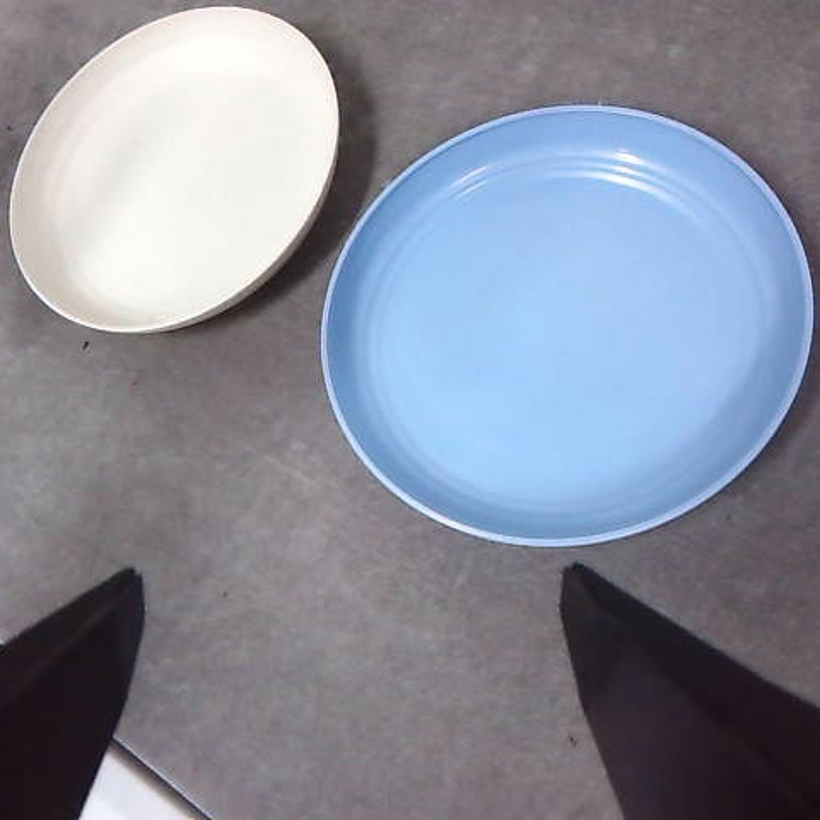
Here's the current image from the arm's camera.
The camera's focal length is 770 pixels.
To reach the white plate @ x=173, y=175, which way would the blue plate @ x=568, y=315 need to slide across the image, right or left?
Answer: Left.
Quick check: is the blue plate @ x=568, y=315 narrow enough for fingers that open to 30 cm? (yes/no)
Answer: Yes.
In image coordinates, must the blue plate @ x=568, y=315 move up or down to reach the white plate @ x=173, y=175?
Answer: Up.
